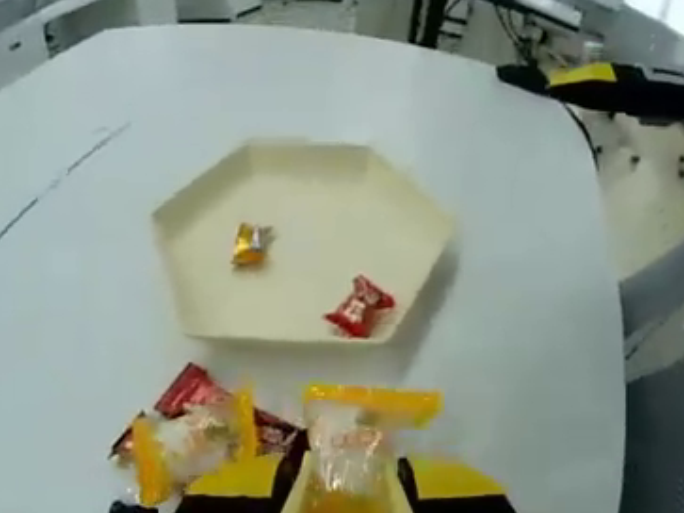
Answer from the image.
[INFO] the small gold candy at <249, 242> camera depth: 27.9 cm
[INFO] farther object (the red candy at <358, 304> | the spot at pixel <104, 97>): The spot at pixel <104, 97>
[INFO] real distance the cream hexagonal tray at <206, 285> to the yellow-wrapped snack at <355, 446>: 18.0 cm
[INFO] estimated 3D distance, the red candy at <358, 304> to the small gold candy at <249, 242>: 9.4 cm
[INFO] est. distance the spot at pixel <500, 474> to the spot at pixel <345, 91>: 47.2 cm
